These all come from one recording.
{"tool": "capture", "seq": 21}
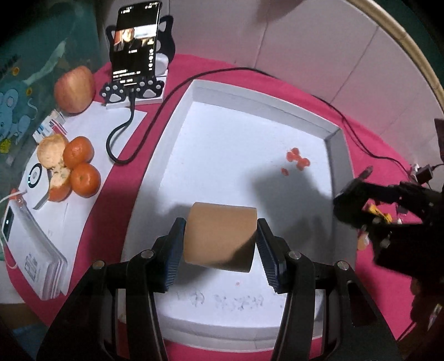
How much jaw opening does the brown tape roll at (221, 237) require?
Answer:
46 millimeters
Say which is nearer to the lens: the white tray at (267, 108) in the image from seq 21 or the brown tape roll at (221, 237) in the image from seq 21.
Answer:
the brown tape roll
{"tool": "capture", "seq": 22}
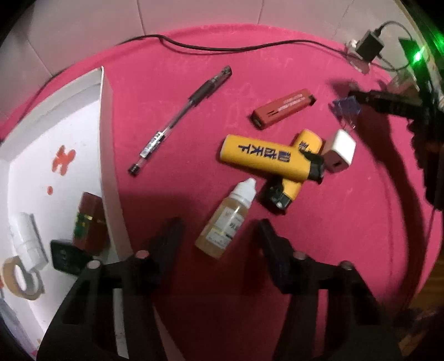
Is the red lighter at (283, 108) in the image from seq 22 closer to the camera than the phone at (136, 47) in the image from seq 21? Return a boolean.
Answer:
true
